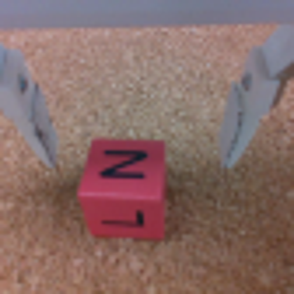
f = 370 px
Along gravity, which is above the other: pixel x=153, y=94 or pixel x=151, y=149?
pixel x=151, y=149
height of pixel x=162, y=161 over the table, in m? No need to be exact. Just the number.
0.03
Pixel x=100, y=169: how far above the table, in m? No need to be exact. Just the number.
0.03
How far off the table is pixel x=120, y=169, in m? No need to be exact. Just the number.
0.03
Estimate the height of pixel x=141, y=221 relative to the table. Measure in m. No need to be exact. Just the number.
0.02
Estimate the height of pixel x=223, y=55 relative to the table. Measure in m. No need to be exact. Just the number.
0.00
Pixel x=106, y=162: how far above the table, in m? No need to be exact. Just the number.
0.03
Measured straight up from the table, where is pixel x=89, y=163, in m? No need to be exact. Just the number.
0.03
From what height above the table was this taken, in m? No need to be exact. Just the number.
0.16
